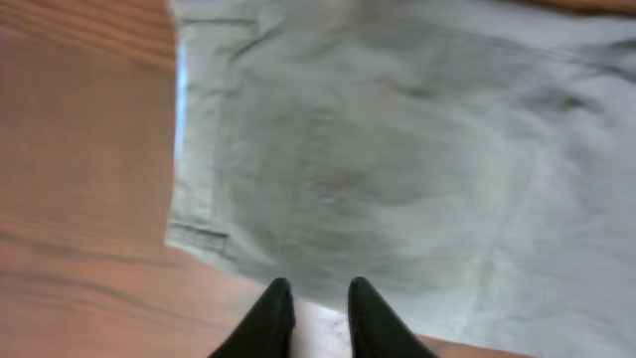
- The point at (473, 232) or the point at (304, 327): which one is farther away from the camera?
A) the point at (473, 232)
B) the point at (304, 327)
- B
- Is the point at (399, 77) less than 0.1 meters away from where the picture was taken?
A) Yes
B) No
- B
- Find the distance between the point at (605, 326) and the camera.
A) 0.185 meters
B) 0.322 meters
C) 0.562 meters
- B
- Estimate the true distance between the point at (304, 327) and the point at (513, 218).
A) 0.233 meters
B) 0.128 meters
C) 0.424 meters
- A
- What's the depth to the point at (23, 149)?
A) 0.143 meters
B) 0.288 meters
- B
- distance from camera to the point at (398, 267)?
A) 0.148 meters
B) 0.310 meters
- B
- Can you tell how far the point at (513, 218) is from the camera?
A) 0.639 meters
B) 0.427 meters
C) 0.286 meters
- C
